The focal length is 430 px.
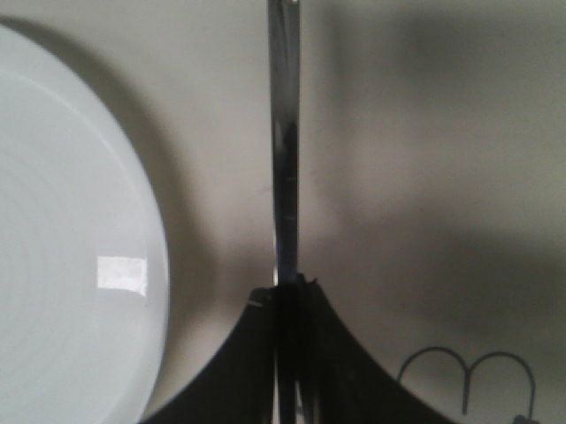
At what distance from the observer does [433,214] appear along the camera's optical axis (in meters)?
0.15

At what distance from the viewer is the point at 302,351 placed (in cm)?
8.2

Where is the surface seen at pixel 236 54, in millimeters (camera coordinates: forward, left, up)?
(159, 16, 54)

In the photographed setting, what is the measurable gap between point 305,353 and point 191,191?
0.315ft

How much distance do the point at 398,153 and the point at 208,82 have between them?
0.07m

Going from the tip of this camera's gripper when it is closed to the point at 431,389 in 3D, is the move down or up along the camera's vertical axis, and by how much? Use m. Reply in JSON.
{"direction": "down", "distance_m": 0.036}

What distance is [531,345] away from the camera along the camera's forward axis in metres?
0.15

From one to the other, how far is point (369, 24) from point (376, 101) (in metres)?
0.03

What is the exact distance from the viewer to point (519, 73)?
150 millimetres

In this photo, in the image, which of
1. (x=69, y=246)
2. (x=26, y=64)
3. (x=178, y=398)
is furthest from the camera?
(x=69, y=246)

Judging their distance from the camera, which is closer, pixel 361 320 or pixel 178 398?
pixel 178 398

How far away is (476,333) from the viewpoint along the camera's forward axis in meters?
0.15

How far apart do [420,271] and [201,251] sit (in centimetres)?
8.0

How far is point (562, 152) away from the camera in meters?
0.15

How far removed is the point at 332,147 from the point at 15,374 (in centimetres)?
15.0

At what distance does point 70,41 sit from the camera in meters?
0.16

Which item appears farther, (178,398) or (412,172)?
(412,172)

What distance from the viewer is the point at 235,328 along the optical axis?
92mm

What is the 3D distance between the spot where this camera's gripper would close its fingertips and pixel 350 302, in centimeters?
4.9

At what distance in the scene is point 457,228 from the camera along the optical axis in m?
0.15

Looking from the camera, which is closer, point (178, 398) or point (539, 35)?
point (178, 398)

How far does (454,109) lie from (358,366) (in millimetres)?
108

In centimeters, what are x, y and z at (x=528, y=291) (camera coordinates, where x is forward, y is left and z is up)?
(15.3, -8.7, -3.1)

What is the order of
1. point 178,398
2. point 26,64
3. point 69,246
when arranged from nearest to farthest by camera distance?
point 178,398 → point 26,64 → point 69,246

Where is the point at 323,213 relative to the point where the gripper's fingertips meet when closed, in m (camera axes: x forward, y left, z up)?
(0.042, -0.013, 0.028)

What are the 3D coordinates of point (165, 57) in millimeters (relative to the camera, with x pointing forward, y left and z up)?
(161, 42, 53)

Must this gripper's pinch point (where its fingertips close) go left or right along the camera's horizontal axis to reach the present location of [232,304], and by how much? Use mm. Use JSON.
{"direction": "left", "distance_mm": 21}
